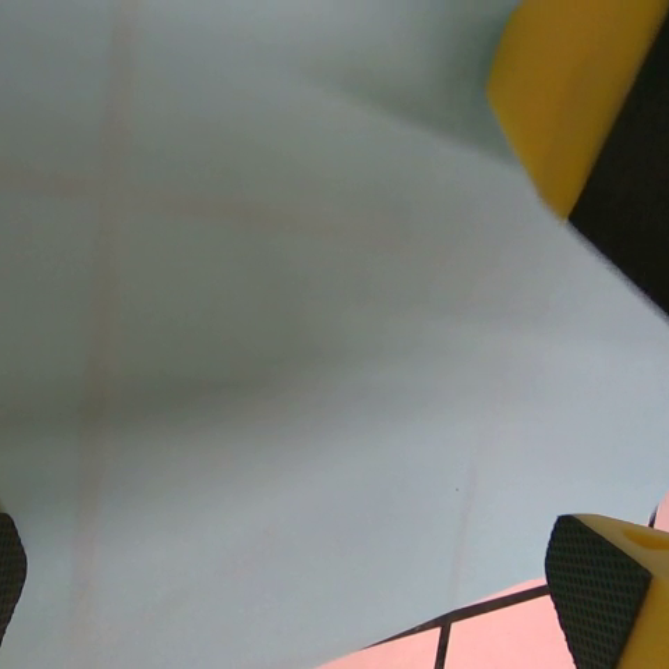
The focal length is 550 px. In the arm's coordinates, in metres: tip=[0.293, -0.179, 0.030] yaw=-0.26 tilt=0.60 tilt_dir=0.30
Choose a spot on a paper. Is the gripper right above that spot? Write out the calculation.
Paper: at (251, 308)
Spot straight below the gripper: (228, 490)
Offset right in the picture ≈ 0.005 m
Offset up in the picture ≈ 0.037 m
Picture right, in the arm's axes = (cos(yaw), sin(yaw)) = (cos(-0.26), sin(-0.26)) = (0.966, -0.257)
Picture up, in the arm's axes = (-sin(yaw), cos(yaw)) = (0.257, 0.966)
Move = offset right * picture right + offset up * picture up = 0.005 * (0.966, -0.257) + 0.037 * (0.257, 0.966) = (0.014, 0.034) m
Target = tip + move = (0.293, -0.179) + (0.014, 0.034) = (0.307, -0.145) m
Length of the move = sqrt(0.014^2 + 0.034^2) = 0.037 m
Lined up (within 0.02 m)? 0.037 >= 0.02, so no
